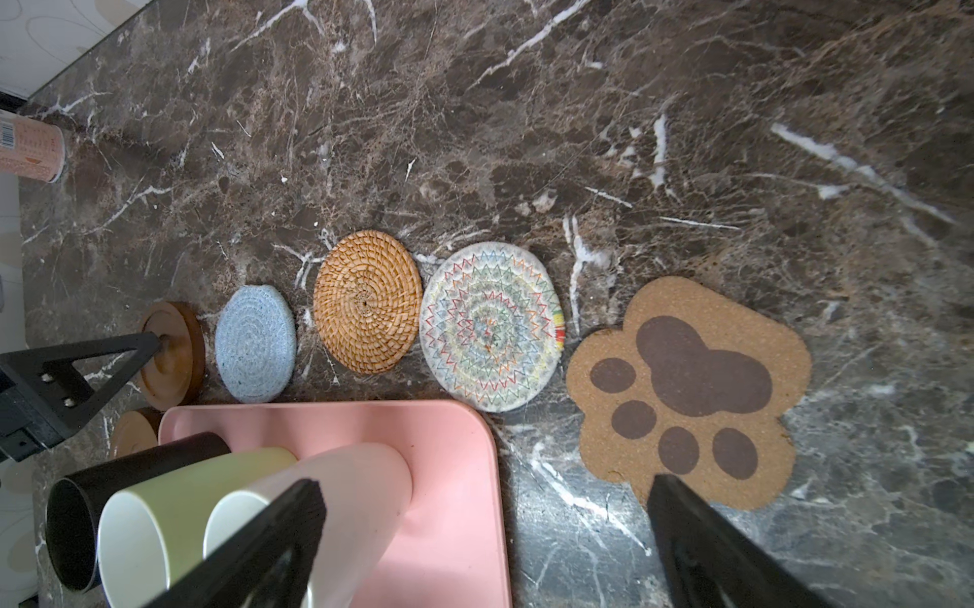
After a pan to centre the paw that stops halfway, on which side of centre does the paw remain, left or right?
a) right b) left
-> a)
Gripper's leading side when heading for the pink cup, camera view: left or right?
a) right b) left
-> b)
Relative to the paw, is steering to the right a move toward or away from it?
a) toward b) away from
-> a)
